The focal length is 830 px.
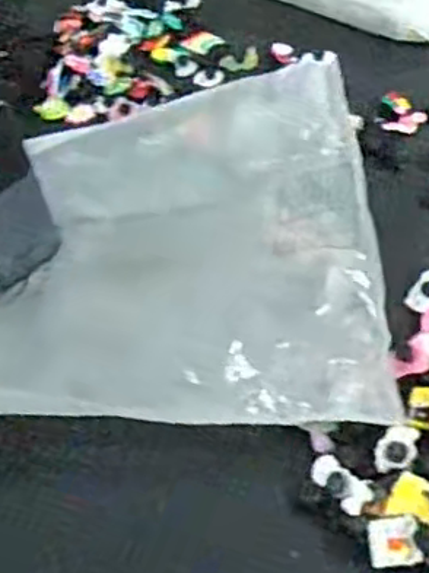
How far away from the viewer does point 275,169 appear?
0.582 metres

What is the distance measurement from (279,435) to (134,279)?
172 millimetres

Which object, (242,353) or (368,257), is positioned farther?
(368,257)

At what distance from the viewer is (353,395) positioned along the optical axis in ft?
1.493

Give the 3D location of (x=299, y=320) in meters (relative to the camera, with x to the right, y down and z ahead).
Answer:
(0.051, 0.020, 0.494)

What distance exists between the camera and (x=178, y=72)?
2.334 feet

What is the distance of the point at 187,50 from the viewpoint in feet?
2.420

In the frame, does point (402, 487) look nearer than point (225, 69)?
Yes

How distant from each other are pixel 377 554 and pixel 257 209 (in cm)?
25.1

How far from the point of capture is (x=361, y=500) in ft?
1.409

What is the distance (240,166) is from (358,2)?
0.709 feet

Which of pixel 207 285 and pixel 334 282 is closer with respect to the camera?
pixel 334 282

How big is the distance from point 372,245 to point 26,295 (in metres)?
0.227

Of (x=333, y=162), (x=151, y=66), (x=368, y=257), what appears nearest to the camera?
(x=368, y=257)

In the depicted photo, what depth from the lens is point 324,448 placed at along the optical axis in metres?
0.461

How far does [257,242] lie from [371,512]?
206 mm

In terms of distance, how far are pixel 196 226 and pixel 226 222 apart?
29 mm

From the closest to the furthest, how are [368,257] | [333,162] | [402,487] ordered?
[402,487] → [368,257] → [333,162]

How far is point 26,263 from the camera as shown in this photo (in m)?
0.586

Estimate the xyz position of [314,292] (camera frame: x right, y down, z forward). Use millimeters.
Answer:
(63, 4, 525)

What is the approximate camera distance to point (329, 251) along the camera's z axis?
21.32 inches

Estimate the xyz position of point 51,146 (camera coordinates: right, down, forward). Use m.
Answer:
(-0.126, -0.111, 0.666)

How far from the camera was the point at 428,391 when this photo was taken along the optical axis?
465mm
